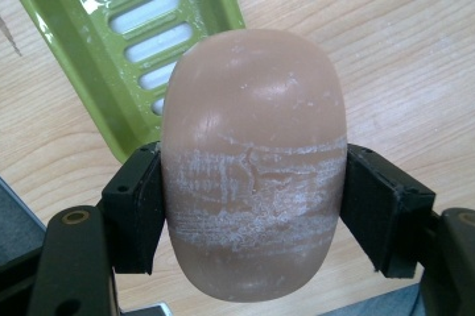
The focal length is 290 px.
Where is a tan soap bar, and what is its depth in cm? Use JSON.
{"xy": [255, 142], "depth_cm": 6.5}
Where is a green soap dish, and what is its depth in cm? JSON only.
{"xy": [119, 41], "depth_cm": 16.6}
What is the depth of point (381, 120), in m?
0.196
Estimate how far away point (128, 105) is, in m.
0.175
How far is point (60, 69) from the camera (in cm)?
17.9
